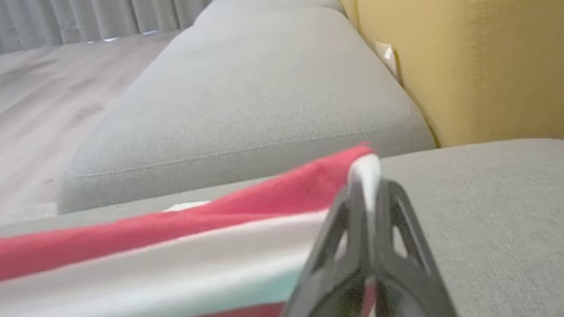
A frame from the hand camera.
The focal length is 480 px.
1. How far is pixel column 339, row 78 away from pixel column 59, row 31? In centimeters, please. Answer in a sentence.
The segment joining pixel column 339, row 78 and pixel column 59, row 31 has a length of 365.1 cm.
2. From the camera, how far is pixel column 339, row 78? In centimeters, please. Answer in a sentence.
Looking through the camera, pixel column 339, row 78 is about 85.3 cm away.
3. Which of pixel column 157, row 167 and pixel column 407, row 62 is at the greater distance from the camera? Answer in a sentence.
Comparing how far pixel column 157, row 167 and pixel column 407, row 62 are from the camera, the farther is pixel column 407, row 62.
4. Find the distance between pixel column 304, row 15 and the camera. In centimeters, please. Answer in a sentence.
The z-distance from the camera to pixel column 304, row 15 is 148.2 cm.
